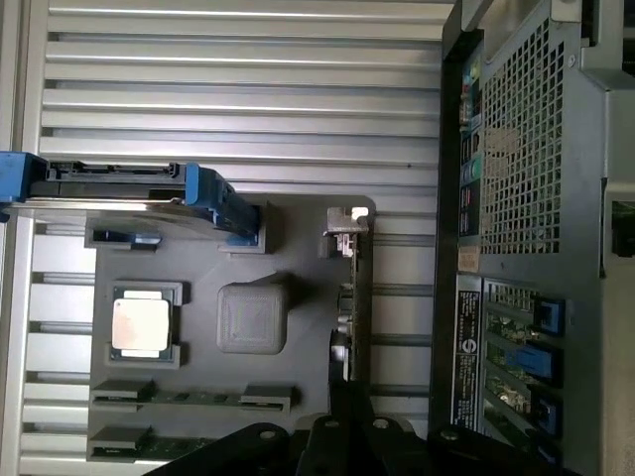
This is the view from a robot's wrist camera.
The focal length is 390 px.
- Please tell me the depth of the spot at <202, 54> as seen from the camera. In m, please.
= 0.320
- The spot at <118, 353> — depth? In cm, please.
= 29.1
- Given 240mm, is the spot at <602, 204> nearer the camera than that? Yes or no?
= yes
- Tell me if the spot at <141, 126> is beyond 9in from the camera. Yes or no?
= yes
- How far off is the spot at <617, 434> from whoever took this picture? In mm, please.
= 135
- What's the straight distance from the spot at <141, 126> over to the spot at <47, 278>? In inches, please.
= 5.7
